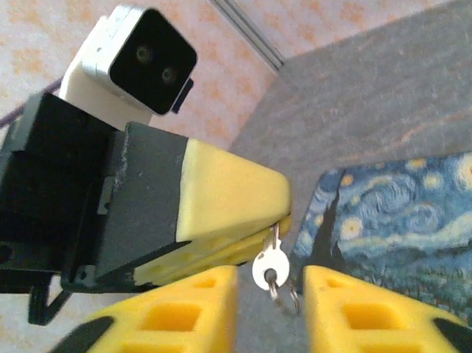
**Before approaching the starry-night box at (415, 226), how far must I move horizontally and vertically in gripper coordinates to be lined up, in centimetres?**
right 10.6 and down 8.4

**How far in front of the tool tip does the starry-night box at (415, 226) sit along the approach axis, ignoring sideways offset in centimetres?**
13.1

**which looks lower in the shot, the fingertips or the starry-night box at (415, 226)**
the fingertips

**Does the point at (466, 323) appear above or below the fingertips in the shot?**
below

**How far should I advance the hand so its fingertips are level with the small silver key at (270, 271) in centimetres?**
1.8

